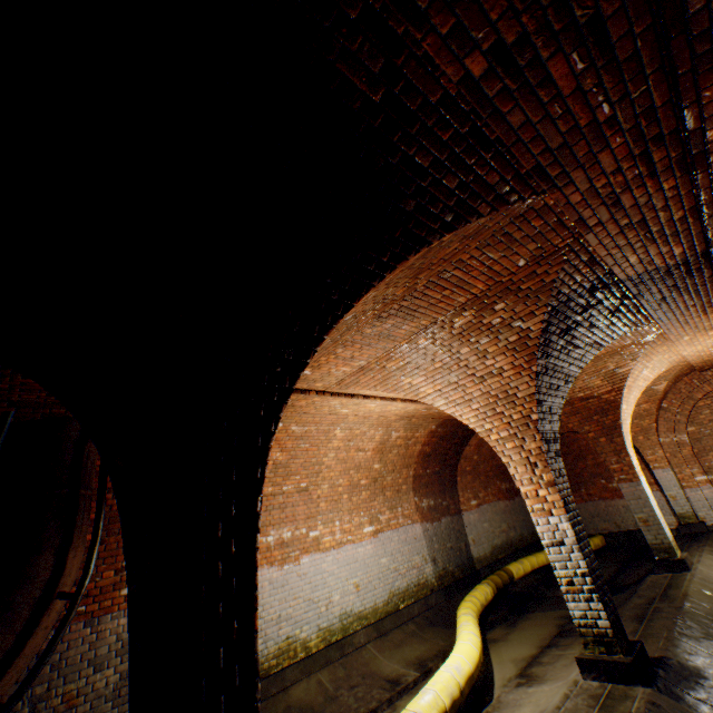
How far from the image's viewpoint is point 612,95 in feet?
7.00

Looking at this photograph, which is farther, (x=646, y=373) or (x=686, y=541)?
(x=686, y=541)

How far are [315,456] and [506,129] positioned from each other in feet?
22.8

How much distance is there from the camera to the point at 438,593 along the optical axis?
363 inches

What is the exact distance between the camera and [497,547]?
1190cm

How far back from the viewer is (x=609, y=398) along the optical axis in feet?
27.3

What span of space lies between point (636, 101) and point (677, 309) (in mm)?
4876

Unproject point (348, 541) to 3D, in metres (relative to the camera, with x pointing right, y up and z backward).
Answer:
(-0.19, -4.27, -8.20)

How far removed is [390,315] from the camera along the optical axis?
4230mm

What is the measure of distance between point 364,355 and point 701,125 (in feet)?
12.7

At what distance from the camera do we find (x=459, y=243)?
10.4ft

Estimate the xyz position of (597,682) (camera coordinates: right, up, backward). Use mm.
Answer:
(2873, -3881, -4246)

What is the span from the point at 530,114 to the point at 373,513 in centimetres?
877

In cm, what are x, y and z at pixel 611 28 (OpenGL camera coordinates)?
(129, 166, -180)

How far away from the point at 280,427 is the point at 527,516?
12.0m

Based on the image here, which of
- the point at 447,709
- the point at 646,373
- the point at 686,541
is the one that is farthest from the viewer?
the point at 686,541

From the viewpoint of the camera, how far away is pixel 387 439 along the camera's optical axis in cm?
919

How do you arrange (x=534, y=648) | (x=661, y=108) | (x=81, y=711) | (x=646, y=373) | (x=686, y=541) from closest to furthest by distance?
(x=661, y=108)
(x=81, y=711)
(x=534, y=648)
(x=646, y=373)
(x=686, y=541)

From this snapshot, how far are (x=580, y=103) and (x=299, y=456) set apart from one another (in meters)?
7.02

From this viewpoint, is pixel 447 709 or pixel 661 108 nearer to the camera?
pixel 661 108

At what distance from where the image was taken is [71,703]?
4547mm

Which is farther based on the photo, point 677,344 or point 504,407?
point 677,344

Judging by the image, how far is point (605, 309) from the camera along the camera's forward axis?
5.12m
